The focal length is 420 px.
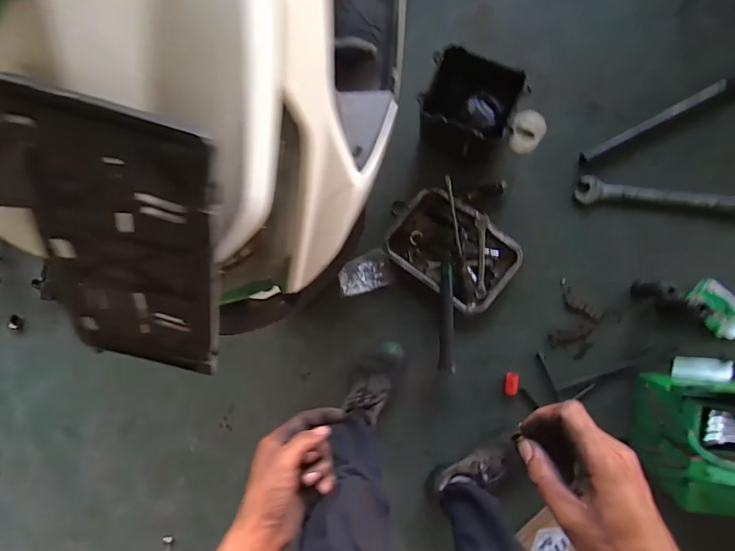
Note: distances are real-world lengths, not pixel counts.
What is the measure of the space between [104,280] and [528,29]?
44.48 inches

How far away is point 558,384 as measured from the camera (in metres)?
1.003

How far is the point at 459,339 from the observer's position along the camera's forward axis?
1002mm

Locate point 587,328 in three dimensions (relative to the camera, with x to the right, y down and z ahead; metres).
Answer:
(0.533, 0.128, 1.010)

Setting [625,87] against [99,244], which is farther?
[625,87]

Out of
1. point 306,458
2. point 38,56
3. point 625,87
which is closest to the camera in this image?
point 38,56

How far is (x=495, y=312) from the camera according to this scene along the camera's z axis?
40.42 inches

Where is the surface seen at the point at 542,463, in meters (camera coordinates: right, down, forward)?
(0.135, 0.145, 0.321)

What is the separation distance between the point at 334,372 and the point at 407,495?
372mm

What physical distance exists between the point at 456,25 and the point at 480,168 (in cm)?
36.6

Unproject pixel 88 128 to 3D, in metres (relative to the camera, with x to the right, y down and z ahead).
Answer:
(-0.178, -0.093, 0.264)

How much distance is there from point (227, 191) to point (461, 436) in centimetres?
86.9

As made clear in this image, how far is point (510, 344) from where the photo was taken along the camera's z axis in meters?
1.031

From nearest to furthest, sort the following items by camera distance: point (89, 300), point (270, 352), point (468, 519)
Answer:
point (89, 300) → point (468, 519) → point (270, 352)

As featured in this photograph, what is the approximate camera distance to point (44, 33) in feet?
0.812

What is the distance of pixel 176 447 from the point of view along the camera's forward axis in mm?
1144

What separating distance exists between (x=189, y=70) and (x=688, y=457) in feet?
3.313

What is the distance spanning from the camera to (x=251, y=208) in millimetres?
349

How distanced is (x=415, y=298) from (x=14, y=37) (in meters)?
0.871

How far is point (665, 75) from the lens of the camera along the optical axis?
880 millimetres

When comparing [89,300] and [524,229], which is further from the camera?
[524,229]

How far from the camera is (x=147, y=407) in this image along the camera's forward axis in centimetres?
115.6

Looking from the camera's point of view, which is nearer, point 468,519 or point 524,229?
point 468,519
